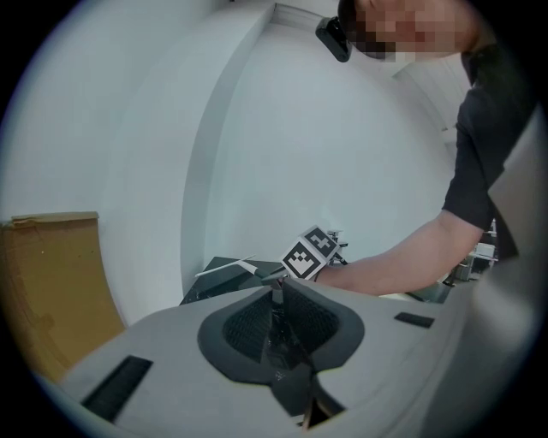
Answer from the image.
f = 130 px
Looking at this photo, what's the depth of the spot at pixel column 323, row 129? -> 0.548m
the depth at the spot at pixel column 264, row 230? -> 0.538m
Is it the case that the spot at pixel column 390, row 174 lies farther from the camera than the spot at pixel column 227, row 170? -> Yep
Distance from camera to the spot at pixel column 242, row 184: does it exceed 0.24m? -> Yep
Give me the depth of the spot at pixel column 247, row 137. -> 0.491m
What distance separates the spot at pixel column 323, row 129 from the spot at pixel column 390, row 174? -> 0.541m
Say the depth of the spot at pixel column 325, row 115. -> 0.544m
